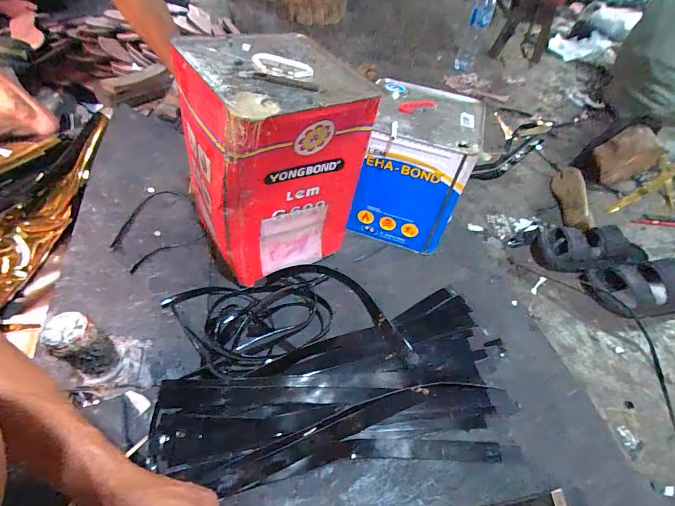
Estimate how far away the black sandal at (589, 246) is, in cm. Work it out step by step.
Opposite edges: (530, 253), (644, 250)
Physical size ≈ 26.5 cm
Size in pixels = √((644 - 530)² + (253 - 250)²) = 114 px
Focal length ≈ 340 px
Depth = focal length × physical size / size in pixels = 340 × 26.5 / 114 = 79.0 cm
